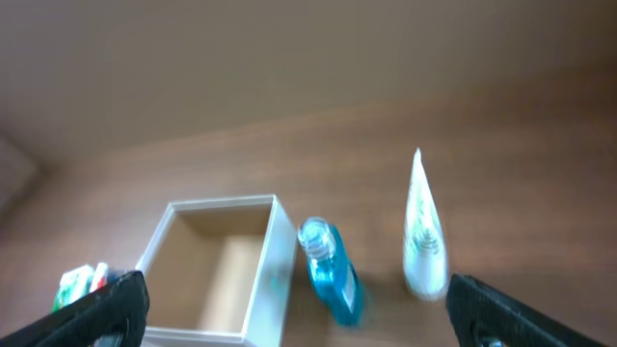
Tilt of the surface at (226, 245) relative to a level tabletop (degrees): 1
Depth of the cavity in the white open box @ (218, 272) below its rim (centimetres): 10.1
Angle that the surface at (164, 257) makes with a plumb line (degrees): 0
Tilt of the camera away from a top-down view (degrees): 45
